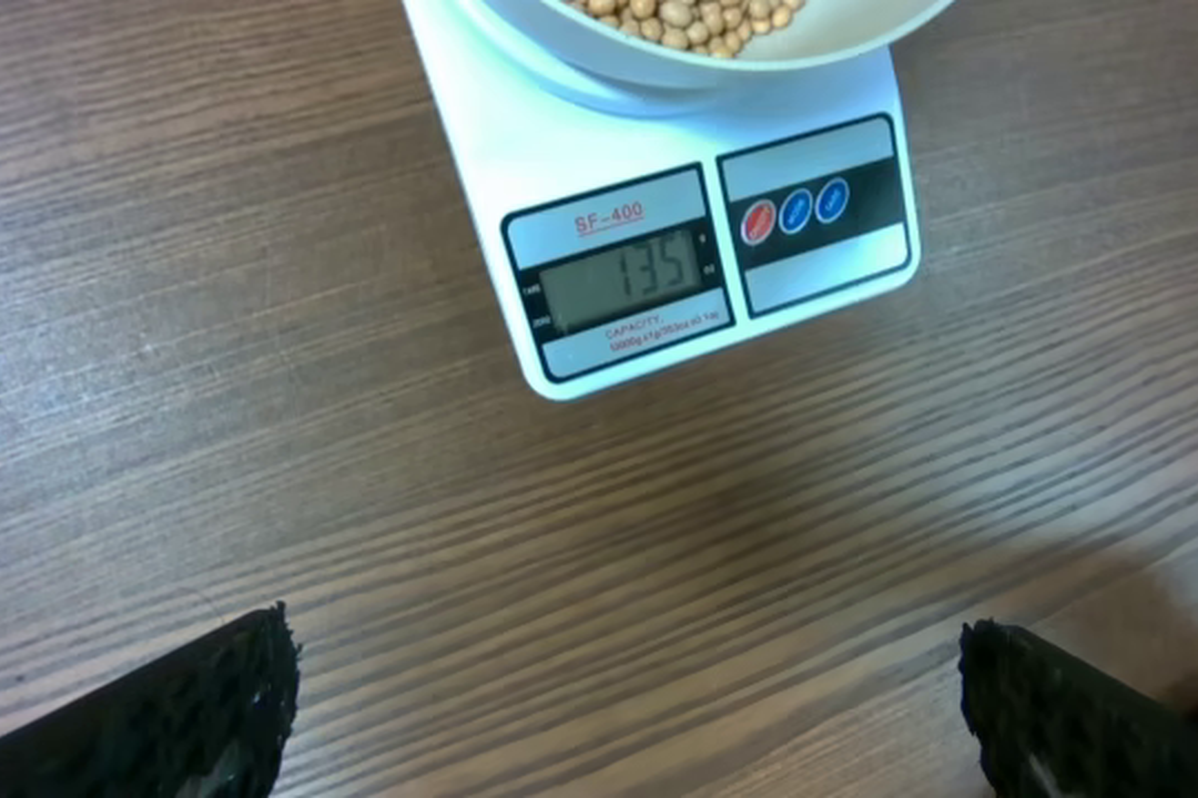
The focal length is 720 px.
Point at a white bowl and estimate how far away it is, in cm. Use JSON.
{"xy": [580, 43], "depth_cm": 15.4}
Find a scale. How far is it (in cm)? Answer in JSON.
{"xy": [697, 213], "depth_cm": 23.5}
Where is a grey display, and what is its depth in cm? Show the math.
Location: (642, 273)
Edges: (549, 303), (695, 258)
Size in pixels = sqrt((695 - 549)^2 + (303 - 258)^2) = 153 px
True size ≈ 5.1 cm
Depth = focal length * true size / size in pixels = 720 * 5.1 / 153 = 24.0 cm
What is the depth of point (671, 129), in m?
0.227
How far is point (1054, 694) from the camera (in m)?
0.080
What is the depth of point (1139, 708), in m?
0.069
